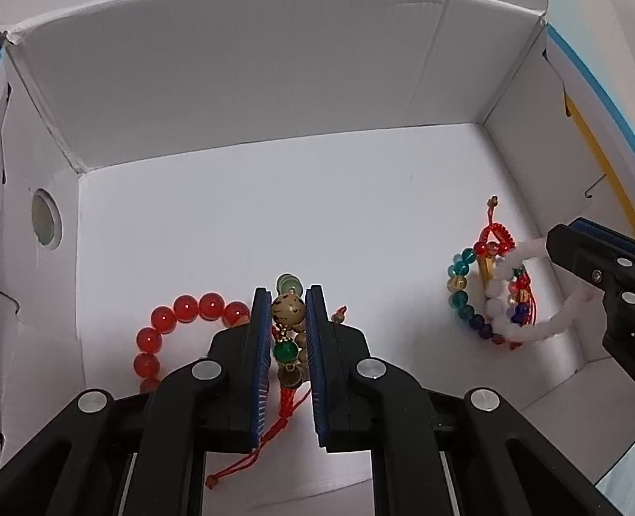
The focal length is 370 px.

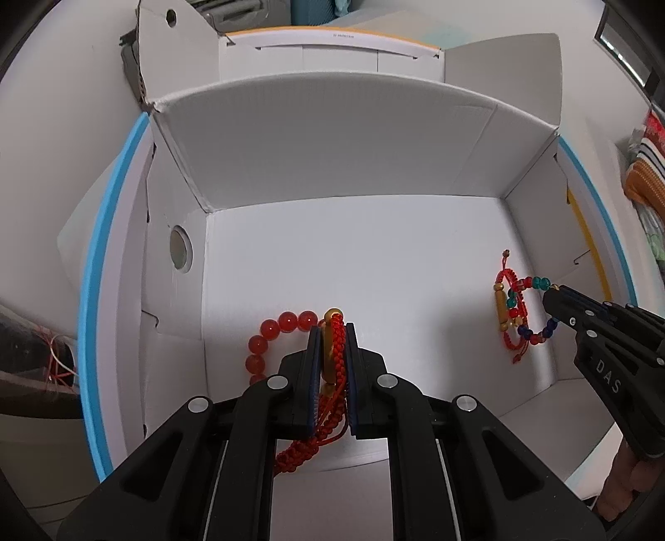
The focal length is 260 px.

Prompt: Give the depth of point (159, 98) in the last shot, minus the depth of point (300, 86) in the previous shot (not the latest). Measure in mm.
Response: -101

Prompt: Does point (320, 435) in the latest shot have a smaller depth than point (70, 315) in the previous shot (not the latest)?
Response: Yes

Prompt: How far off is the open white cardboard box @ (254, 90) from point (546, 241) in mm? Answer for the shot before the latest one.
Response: 178

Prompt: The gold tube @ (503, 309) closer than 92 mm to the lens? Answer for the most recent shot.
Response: No

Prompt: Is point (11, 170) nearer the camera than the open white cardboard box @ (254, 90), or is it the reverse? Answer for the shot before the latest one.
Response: point (11, 170)

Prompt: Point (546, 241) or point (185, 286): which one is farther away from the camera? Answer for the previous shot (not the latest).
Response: point (185, 286)

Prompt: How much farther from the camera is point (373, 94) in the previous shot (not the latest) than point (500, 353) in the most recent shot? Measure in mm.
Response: 43

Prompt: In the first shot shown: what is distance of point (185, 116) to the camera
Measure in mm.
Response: 196

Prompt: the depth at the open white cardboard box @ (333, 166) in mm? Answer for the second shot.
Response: 187

